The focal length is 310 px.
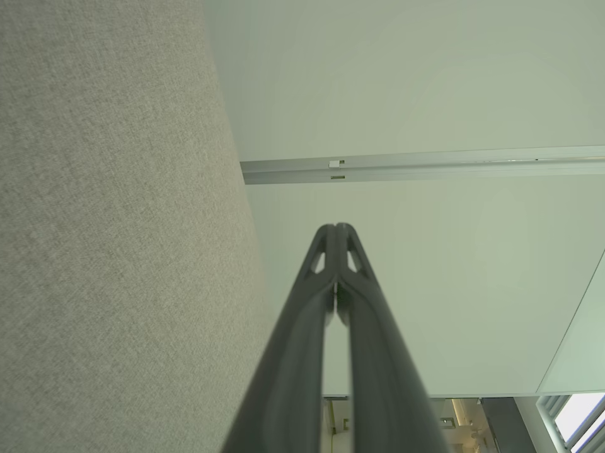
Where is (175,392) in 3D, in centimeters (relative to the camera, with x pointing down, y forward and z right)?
(13.2, 25.3, -10.0)

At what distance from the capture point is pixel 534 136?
23.35 inches

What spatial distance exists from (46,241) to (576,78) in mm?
804

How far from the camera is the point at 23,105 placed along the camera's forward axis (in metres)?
0.141

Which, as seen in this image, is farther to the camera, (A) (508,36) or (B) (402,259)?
(B) (402,259)

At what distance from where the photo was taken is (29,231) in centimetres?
14.6

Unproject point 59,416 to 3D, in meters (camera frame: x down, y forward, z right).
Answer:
(0.096, 0.160, -0.122)

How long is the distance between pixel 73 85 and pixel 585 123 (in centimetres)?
81.7

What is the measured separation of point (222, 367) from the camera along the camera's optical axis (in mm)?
334

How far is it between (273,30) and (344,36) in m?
0.139

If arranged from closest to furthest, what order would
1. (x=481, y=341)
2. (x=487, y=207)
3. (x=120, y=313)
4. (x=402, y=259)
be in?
1. (x=120, y=313)
2. (x=487, y=207)
3. (x=402, y=259)
4. (x=481, y=341)

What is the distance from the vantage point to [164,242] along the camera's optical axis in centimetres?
24.3

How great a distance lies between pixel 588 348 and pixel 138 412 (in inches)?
49.88

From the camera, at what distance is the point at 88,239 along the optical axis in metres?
0.177

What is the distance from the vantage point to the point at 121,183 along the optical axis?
0.657ft

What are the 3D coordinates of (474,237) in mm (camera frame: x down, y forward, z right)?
(28, 751, 443)

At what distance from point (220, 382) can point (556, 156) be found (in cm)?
75.4

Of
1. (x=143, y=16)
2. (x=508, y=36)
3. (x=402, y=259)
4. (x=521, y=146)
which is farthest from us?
(x=402, y=259)

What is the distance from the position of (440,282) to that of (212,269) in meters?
0.721

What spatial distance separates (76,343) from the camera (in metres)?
0.170

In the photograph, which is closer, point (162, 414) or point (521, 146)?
point (162, 414)

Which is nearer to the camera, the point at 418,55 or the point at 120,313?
the point at 120,313

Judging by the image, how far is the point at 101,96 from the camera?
7.24 inches
